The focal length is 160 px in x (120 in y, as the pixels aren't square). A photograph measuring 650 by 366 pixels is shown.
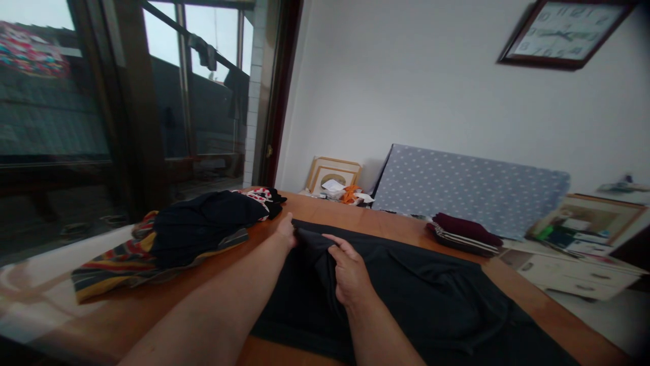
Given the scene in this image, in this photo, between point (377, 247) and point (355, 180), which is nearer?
point (377, 247)

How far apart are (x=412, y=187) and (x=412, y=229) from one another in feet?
2.499

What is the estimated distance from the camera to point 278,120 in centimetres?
130.5

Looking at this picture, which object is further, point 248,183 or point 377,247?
point 248,183

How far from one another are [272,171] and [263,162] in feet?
0.403

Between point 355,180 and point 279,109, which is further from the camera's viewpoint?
point 355,180

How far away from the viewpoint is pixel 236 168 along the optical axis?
1.767 metres

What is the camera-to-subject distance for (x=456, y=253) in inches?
22.42

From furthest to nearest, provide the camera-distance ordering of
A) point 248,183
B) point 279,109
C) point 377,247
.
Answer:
1. point 248,183
2. point 279,109
3. point 377,247

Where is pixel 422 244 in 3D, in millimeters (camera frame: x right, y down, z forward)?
(349, 274, 588)

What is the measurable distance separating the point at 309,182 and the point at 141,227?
1.353m

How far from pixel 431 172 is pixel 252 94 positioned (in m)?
1.590

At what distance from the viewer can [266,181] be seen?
1.479m

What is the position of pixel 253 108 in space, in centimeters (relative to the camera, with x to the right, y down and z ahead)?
(-56.5, -81.7, 125.8)

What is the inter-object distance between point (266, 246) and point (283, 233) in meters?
0.065

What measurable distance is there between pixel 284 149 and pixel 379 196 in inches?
43.60

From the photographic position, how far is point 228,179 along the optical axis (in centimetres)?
186.2

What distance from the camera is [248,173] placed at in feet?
5.022

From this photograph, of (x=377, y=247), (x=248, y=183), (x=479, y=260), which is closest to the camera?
(x=377, y=247)

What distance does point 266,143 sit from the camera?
1322mm

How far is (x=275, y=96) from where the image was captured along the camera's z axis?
1.175 m

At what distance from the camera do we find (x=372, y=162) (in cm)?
148.8

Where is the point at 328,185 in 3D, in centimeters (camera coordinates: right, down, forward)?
(1.6, -3.3, 156.9)
